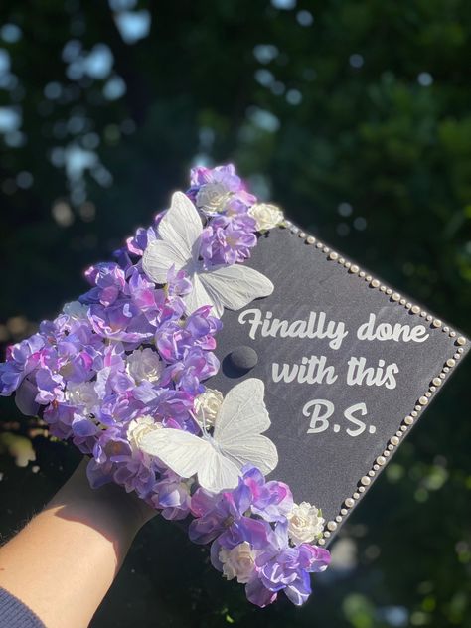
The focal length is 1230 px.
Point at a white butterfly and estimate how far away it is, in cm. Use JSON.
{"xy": [222, 443], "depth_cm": 93.1}
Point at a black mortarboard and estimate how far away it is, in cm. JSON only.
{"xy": [334, 366], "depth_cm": 99.9}
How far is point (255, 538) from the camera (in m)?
0.89
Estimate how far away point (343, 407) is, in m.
0.98
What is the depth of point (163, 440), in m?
0.90
